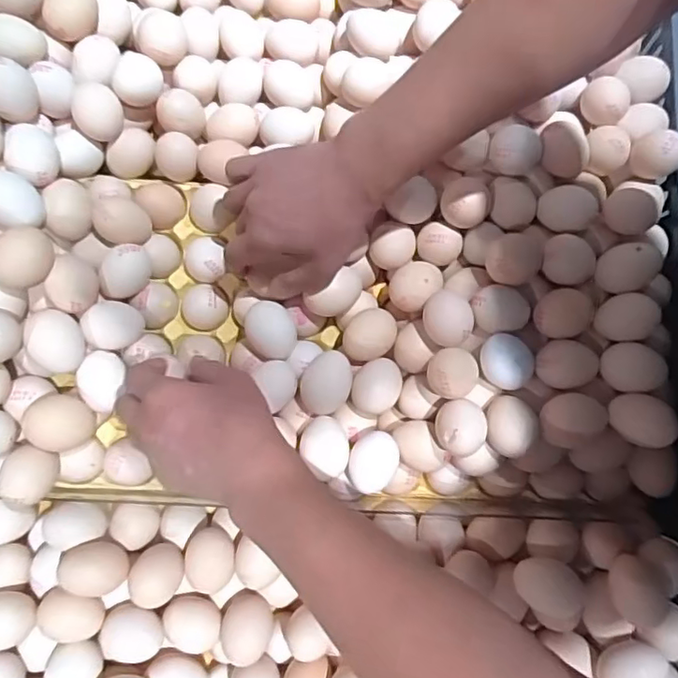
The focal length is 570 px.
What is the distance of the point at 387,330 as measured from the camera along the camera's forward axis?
1.686 ft

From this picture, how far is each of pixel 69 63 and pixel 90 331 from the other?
0.255 m

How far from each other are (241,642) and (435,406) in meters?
0.254

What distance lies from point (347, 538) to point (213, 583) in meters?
0.228

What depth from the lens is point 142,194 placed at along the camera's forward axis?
55.4 cm

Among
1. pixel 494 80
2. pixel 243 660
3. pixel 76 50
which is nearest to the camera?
pixel 494 80

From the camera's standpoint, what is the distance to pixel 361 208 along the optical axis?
1.385 feet

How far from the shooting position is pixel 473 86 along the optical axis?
349mm

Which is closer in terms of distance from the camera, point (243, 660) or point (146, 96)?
point (243, 660)

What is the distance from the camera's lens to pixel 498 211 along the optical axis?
1.731ft

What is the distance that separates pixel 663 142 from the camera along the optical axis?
0.502 meters

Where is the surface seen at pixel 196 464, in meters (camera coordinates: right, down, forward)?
(-0.093, 0.082, 0.382)

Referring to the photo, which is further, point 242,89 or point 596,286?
point 242,89

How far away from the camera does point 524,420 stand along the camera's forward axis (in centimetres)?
47.4

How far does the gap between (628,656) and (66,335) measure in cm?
53.0

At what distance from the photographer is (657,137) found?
0.511m

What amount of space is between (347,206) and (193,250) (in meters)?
0.193

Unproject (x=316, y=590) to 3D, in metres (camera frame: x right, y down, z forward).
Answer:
(-0.012, 0.140, 0.324)

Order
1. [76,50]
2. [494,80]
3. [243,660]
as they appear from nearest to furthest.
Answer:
[494,80], [243,660], [76,50]

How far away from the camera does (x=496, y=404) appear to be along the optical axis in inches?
19.33

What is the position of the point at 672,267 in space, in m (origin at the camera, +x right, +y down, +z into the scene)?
(0.313, -0.067, 0.527)

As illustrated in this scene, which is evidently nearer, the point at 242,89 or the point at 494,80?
the point at 494,80

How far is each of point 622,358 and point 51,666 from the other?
53.1 centimetres
